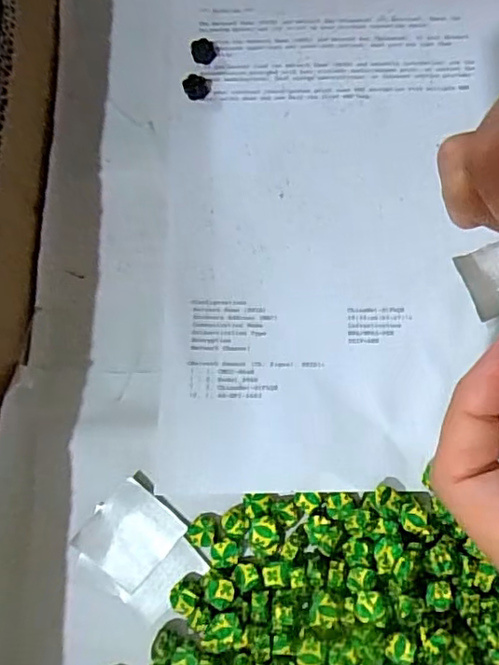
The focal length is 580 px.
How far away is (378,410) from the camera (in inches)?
10.20

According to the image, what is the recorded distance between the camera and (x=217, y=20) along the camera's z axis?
1.039ft

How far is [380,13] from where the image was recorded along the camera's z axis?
0.305 metres

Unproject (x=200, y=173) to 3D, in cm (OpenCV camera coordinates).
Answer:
(-2.3, -7.7, 29.6)

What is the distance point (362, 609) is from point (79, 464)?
0.135m

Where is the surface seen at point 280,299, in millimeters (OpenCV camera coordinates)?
(15, -15, 277)

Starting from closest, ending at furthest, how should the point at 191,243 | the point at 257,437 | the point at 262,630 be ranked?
1. the point at 262,630
2. the point at 257,437
3. the point at 191,243

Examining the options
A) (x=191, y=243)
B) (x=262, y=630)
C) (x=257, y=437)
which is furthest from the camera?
(x=191, y=243)

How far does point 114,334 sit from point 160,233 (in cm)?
5.4

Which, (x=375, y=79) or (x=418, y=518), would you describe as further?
(x=375, y=79)

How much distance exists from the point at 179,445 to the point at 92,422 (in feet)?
0.141

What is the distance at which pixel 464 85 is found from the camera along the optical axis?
289 mm

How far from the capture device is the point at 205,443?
25.4 centimetres

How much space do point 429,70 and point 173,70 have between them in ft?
0.425

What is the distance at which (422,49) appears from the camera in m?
0.298

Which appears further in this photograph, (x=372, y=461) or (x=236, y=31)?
(x=236, y=31)

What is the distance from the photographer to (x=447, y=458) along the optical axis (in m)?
0.149

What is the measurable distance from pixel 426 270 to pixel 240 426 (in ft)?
0.377

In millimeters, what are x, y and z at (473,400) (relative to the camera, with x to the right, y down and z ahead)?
(59, 18, 147)

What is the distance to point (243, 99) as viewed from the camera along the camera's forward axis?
30.2cm

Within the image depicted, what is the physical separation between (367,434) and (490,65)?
195 mm

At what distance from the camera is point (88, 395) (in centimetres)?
27.5
